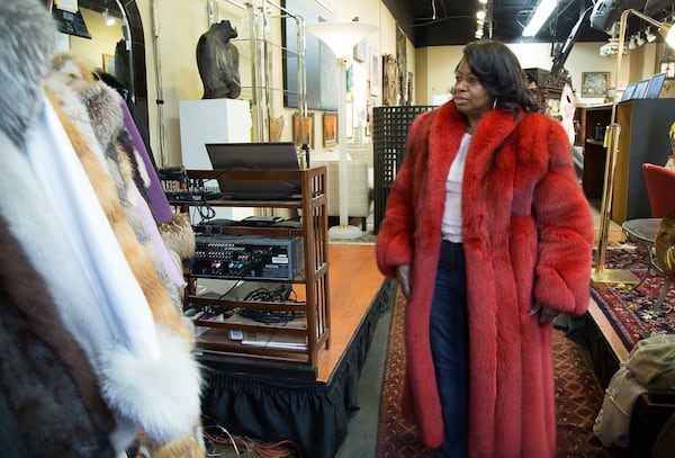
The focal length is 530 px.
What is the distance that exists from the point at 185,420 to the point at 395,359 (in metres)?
2.16

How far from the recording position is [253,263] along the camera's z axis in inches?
79.8

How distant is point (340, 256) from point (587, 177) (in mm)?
4801

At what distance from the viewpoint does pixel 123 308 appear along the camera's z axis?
2.66ft

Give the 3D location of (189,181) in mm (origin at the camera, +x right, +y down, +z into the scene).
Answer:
(-589, -188, 2115)

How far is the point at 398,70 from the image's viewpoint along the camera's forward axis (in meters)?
11.7

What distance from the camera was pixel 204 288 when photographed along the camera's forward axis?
2.68m

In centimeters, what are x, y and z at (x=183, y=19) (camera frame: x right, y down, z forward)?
(-98, -134, 340)

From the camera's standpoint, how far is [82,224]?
798 millimetres

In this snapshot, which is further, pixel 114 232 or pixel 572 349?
pixel 572 349

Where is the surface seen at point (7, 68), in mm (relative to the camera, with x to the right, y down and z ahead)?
(-439, -214, 707)

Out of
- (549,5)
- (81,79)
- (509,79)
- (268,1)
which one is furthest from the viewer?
(549,5)

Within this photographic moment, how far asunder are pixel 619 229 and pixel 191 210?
4.25 metres

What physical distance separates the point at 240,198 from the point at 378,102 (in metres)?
8.32

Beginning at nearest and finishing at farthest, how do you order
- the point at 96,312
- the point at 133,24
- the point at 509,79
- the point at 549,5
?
the point at 96,312 < the point at 509,79 < the point at 133,24 < the point at 549,5

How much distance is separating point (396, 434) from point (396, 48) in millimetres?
10439

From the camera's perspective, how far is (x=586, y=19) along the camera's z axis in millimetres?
10141

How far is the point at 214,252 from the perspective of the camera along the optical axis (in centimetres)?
208

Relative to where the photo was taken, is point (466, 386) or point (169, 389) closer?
point (169, 389)

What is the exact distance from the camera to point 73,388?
0.75 meters

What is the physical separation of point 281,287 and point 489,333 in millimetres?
1124

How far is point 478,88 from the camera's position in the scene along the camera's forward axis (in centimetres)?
152

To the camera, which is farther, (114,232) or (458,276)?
(458,276)
